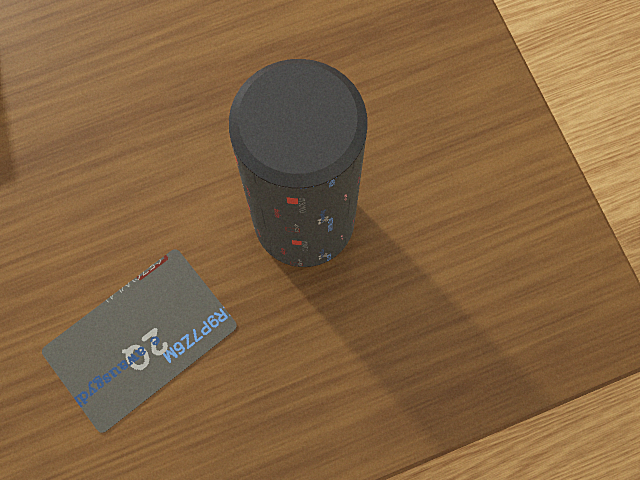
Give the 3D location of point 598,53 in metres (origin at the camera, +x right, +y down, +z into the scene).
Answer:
(0.418, -0.280, 1.275)

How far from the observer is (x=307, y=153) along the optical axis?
1.035ft

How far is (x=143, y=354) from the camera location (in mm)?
429

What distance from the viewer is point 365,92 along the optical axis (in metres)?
0.468

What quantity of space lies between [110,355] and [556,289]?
23.1 centimetres

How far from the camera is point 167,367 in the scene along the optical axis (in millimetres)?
427

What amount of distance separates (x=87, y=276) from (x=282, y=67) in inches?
7.03

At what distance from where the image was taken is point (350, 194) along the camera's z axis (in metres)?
0.357

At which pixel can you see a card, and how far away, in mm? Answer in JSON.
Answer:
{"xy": [138, 340], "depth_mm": 431}

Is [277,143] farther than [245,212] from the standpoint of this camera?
No

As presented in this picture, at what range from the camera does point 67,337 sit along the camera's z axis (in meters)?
0.431

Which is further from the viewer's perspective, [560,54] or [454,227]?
[560,54]

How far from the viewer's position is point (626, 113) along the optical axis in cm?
124.9

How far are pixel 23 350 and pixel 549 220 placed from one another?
0.920 feet

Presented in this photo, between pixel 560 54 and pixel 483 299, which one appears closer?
pixel 483 299

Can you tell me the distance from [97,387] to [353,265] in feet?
0.470

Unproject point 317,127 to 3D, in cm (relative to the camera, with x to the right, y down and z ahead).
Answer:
(-0.1, -4.2, 31.8)

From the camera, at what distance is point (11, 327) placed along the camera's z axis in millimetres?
433
